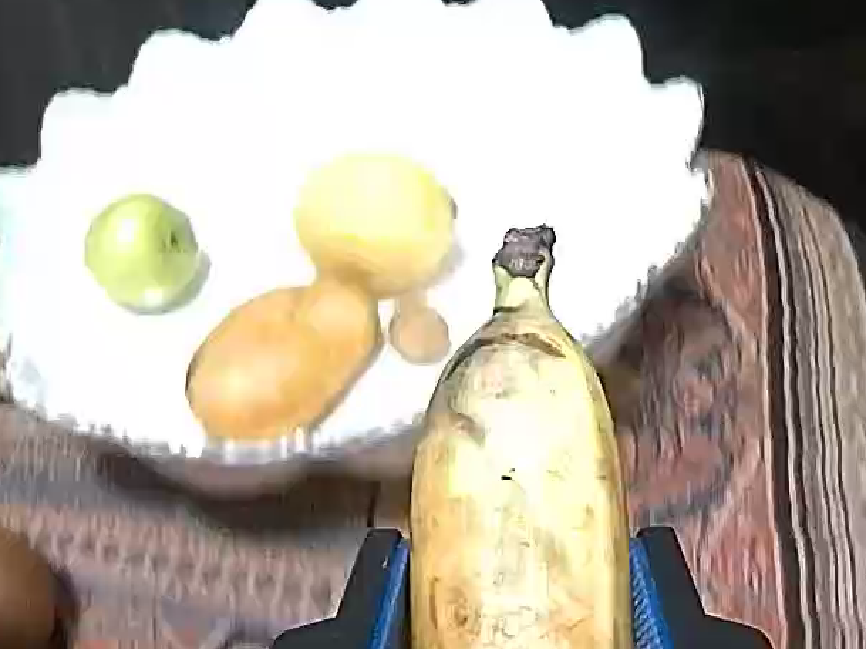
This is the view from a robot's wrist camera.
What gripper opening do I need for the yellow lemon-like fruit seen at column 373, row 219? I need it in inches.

2.4 in

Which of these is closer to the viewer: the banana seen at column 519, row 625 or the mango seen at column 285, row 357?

The banana

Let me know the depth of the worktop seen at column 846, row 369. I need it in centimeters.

31.1 cm

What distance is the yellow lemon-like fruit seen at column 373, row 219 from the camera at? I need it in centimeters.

31.5 cm

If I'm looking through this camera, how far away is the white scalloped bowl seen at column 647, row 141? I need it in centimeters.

33.3 cm

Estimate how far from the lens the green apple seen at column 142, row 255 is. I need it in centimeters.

32.2 cm

